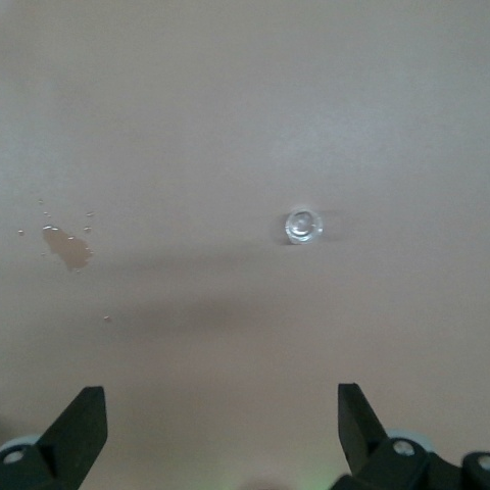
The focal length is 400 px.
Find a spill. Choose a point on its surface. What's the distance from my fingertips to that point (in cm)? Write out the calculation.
Where the fingertips would meet: pixel (223, 390), depth: about 16.4 cm
Spill: pixel (74, 250), depth: about 65.2 cm
Ahead = object depth - fingertip depth = 65.2 - 16.4 = 48.8 cm
Right of the fingertips: about -27.9 cm
Down from the fingertips: about -5.3 cm
Distance = sqrt(ahead^2 + right^2 + down^2) = sqrt(48.8^2 + (-27.9)^2 + (-5.3)^2) = 56.5 cm
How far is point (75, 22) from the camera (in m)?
0.595
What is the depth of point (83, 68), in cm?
60.5
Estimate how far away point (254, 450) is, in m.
0.691
